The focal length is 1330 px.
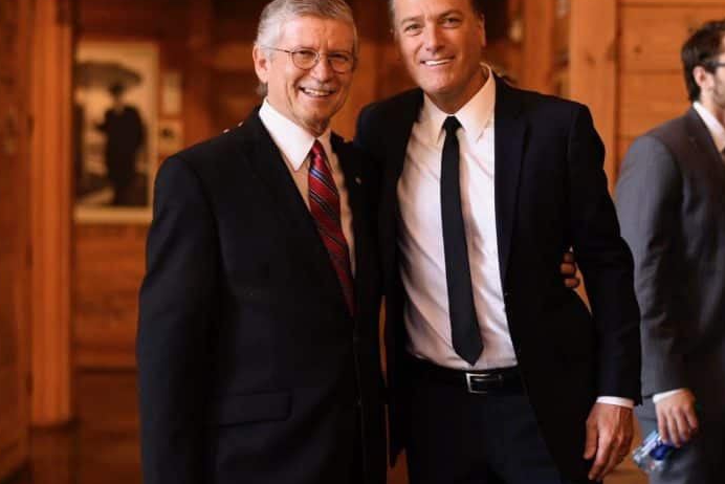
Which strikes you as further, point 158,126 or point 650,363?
point 158,126

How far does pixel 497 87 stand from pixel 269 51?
49cm

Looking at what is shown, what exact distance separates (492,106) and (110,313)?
6.81 m

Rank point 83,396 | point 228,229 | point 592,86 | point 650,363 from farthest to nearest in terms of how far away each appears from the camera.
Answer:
point 83,396 → point 592,86 → point 650,363 → point 228,229

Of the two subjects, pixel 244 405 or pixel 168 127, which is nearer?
pixel 244 405

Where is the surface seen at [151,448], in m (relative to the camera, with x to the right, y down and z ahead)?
(-0.37, 0.36, 2.31)

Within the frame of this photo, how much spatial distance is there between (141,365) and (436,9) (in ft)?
2.83

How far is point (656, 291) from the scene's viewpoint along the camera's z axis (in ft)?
10.2

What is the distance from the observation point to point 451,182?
101 inches

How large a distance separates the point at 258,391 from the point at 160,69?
6.99 meters

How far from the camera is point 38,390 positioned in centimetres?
712

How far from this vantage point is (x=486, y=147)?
2.60m

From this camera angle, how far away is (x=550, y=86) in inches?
225

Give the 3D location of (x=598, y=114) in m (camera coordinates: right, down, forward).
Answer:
(0.85, -0.46, 4.76)

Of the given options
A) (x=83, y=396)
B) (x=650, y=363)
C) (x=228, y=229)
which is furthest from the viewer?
(x=83, y=396)

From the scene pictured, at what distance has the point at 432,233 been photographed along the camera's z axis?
258cm

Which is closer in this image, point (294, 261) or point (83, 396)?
point (294, 261)

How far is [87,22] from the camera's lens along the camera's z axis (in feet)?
29.7

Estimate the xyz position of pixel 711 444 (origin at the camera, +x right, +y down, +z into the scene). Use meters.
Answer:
(0.85, 0.49, 3.21)

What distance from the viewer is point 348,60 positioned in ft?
8.04

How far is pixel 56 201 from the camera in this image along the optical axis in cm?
707

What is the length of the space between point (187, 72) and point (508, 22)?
7.41ft

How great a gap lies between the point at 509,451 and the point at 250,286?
0.62 metres
